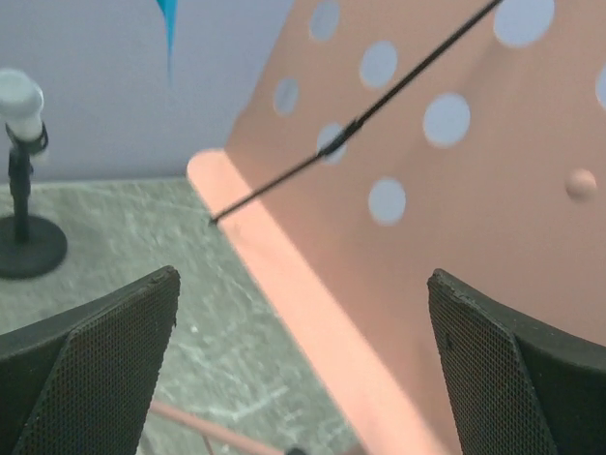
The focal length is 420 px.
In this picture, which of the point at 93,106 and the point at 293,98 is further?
the point at 93,106

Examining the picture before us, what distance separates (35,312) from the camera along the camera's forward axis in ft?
1.903

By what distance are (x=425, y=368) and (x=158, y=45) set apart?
66.5 cm

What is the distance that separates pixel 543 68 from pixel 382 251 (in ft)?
0.310

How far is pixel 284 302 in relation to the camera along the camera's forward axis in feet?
0.653

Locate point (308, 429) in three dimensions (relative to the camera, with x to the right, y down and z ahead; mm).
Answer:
(9, 302, 629)

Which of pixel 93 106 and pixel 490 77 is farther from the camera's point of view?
pixel 93 106

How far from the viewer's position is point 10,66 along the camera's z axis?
0.590 meters

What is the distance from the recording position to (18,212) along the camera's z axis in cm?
57.2

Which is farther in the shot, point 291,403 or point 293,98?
point 291,403

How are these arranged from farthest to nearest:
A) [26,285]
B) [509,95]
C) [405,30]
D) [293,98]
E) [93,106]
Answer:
1. [93,106]
2. [26,285]
3. [293,98]
4. [405,30]
5. [509,95]

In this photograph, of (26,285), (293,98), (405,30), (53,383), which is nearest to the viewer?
(53,383)

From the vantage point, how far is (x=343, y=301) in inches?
8.20

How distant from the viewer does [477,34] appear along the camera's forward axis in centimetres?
15.3

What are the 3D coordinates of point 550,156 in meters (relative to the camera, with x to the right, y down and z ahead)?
(0.084, -0.024, 0.139)

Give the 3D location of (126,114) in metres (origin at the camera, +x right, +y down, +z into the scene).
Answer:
(-0.308, -0.196, 0.737)

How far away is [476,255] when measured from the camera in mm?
159

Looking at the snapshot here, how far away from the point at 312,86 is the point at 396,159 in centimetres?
6.3

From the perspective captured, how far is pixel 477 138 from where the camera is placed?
0.156 metres

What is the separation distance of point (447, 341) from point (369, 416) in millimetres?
67

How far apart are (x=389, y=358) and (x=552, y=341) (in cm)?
11.6

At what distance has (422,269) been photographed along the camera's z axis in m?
0.176

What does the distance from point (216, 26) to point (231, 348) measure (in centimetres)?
52.3
